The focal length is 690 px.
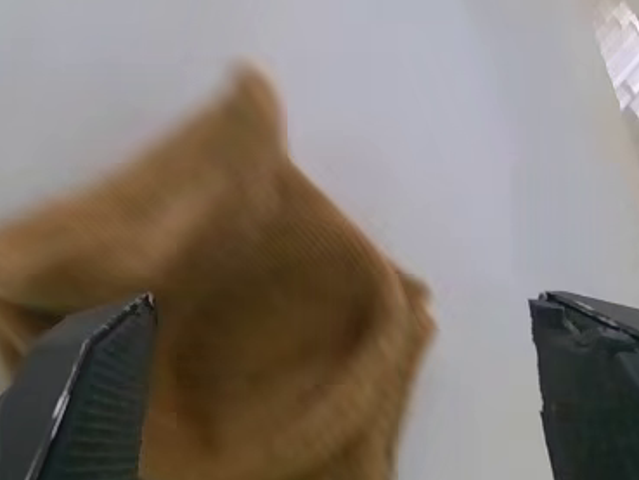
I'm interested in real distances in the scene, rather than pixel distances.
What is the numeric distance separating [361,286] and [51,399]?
0.093 m

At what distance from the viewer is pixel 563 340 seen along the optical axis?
0.305ft

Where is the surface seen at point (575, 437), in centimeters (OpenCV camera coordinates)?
(3.2, 2.5, 8.7)

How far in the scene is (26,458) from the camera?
0.198 feet

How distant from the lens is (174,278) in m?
0.138

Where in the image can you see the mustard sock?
(220,404)

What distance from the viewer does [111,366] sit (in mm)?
79

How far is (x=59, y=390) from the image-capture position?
0.067 metres

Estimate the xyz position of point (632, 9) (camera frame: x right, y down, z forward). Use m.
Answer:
(0.107, -0.079, 0.238)

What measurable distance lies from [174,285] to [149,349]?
1.65 inches

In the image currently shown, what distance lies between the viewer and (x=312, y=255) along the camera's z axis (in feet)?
0.497

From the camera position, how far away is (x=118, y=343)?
0.269ft

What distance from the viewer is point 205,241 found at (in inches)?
5.62
